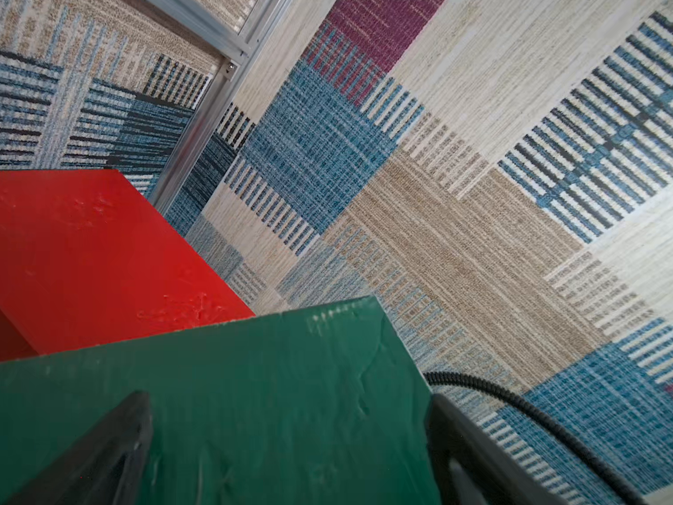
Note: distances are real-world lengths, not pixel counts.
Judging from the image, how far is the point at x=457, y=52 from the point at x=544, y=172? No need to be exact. Roughly 197 millimetres.
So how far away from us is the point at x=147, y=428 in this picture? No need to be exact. Roughly 85 millimetres.
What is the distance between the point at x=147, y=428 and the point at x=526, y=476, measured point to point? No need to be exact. Roughly 98 millimetres.
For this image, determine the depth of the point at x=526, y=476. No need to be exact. Roughly 72 millimetres.
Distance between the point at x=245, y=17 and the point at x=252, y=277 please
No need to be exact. Roughly 423 millimetres.
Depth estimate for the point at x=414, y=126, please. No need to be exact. Roughly 467 millimetres.
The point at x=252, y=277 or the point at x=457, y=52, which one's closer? The point at x=457, y=52.
